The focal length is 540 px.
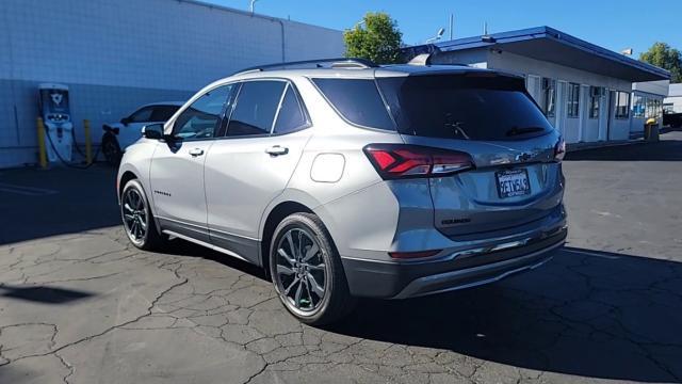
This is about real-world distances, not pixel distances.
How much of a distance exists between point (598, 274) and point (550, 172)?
1.75 meters

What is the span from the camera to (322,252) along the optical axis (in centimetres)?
362

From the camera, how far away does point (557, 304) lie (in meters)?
4.36

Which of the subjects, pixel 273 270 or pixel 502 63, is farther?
pixel 502 63

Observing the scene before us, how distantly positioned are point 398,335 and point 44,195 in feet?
27.8

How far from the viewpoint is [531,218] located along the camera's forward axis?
373 cm

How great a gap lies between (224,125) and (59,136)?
40.2ft

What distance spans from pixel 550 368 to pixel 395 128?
174 cm

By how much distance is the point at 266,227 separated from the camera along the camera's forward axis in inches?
162

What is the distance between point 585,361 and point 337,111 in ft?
7.42

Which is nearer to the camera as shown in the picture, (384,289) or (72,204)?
(384,289)

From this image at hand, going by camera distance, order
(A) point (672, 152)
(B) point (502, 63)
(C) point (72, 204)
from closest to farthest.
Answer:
(C) point (72, 204)
(B) point (502, 63)
(A) point (672, 152)

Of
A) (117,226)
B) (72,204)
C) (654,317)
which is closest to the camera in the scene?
(654,317)

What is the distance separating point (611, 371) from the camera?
3.27 metres

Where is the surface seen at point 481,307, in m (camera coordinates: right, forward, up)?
(1.11, 4.30, -0.91)

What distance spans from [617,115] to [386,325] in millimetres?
28724

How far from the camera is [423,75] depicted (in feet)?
11.8

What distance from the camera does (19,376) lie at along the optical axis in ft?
10.4

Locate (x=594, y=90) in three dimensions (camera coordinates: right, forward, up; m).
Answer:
(11.59, 24.89, 4.66)

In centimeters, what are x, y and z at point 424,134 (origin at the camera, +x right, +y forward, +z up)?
(51, 333, 35)

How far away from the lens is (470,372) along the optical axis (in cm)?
326

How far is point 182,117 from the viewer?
17.6ft

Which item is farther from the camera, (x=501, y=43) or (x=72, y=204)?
(x=501, y=43)
